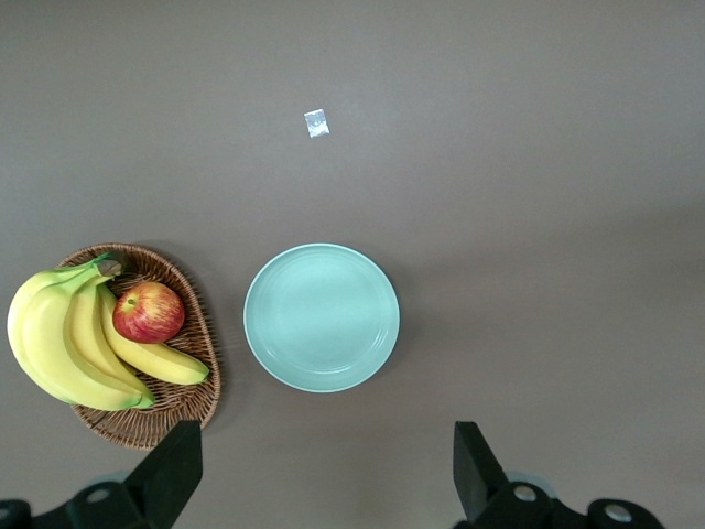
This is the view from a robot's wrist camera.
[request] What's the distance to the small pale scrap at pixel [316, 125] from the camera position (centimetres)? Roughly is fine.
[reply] Around 52 cm
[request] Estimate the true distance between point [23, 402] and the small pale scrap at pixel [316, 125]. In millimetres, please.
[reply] Around 554 mm
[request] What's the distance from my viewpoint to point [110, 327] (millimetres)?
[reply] Around 507 mm
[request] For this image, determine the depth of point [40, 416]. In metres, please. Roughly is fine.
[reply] Around 0.59 m
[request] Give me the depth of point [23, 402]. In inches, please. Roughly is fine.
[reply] Around 23 in
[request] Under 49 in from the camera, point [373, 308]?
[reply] Yes
